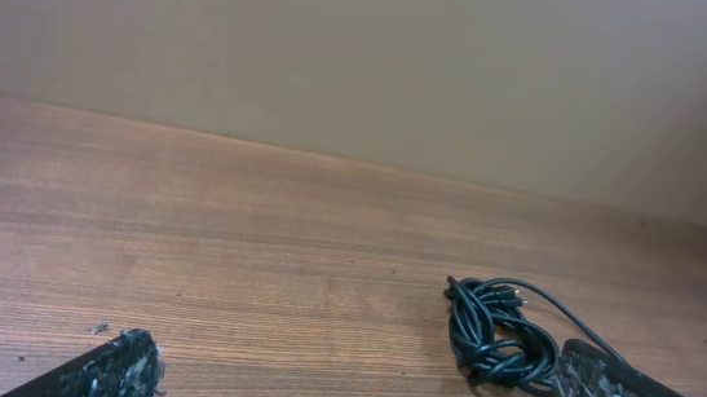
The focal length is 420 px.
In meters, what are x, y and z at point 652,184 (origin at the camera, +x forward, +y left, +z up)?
(0.732, -0.534, 0.026)

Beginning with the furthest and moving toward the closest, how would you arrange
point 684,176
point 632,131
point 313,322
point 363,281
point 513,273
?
point 684,176 > point 632,131 > point 513,273 > point 363,281 > point 313,322

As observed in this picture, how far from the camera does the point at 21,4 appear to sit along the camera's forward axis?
19.68 inches

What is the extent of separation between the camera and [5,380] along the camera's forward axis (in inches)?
9.43

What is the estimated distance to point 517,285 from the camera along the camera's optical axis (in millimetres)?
418

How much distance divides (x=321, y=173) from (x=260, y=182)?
0.094m

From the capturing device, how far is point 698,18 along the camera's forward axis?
592mm

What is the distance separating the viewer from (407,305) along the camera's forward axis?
382 millimetres

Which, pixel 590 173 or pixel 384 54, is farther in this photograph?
pixel 590 173

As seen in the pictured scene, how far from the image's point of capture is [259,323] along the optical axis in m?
0.321

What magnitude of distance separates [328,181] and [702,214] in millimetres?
736

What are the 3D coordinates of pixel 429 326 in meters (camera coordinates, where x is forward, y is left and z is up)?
(0.364, -0.067, -0.112)

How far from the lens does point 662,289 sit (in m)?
0.533

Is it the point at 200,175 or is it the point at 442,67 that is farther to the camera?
the point at 442,67

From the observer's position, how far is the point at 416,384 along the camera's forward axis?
30.7 cm

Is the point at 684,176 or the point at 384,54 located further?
the point at 684,176

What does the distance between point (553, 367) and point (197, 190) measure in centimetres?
38.2

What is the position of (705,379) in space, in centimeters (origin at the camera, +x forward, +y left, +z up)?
(39.6, -34.5, -17.8)

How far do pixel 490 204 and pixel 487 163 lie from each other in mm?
83

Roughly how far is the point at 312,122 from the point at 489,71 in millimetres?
264

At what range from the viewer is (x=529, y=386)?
0.316 m

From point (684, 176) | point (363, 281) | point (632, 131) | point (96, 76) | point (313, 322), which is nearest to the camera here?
point (313, 322)

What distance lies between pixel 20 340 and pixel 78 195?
0.175 metres
